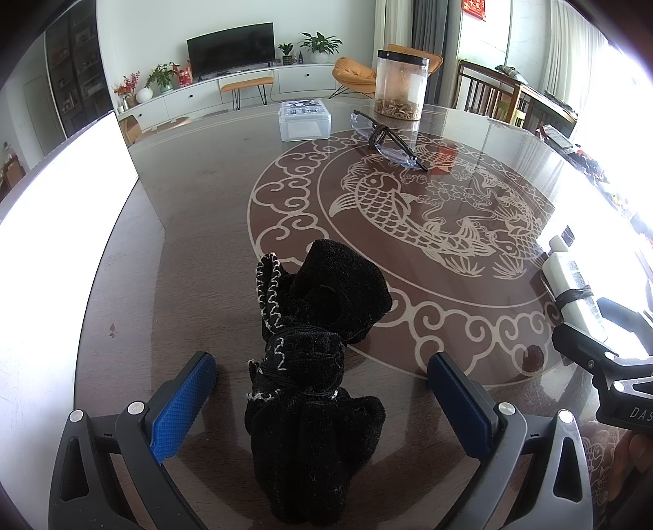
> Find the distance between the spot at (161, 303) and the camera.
About 5.2 in.
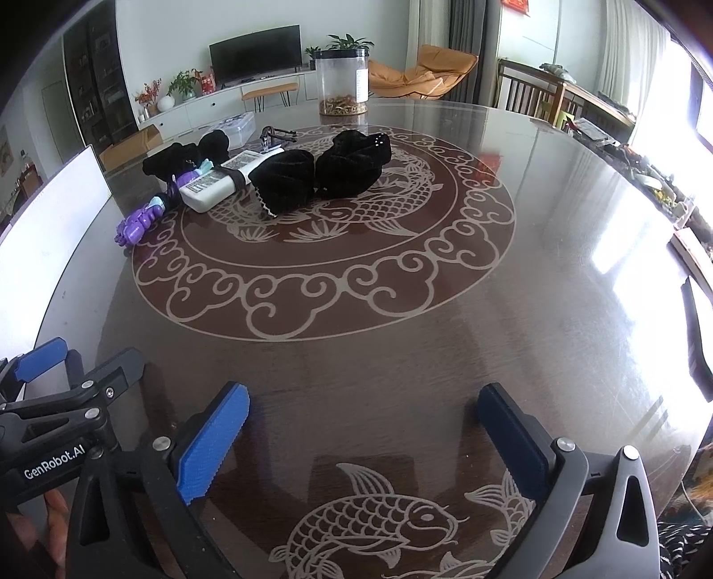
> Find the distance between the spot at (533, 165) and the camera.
About 10.6 in.
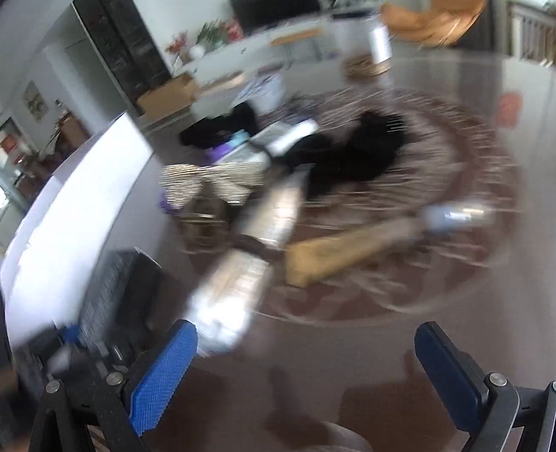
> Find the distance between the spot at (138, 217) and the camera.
About 12.2 in.
